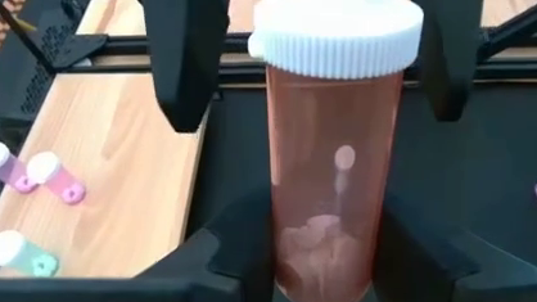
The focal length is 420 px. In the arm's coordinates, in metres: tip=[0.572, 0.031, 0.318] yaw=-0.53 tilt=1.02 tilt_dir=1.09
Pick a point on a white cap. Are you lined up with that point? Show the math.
White cap: at (333, 32)
Going straight down, the gripper lands at: (321, 199)
Offset right in the image ~ 0.001 m
Offset up in the image ~ -0.008 m (measured in the arm's xy plane; from this camera angle, the point appears above the landing spot)
Image right, in the arm's axes = (cos(yaw), sin(yaw)) = (cos(-0.53), sin(-0.53)) = (0.863, -0.506)
Image up, in the arm's axes = (-sin(yaw), cos(yaw)) = (0.506, 0.863)
Move = offset right * image right + offset up * image up = 0.001 * (0.863, -0.506) + (-0.008) * (0.506, 0.863) = (-0.003, -0.007) m
Goal = tip + move = (0.572, 0.031) + (-0.003, -0.007) = (0.569, 0.024) m
Length of the move = sqrt((-0.003)**2 + (-0.007)**2) = 0.008 m
Lined up (within 0.02 m)? 0.008 < 0.02, so yes
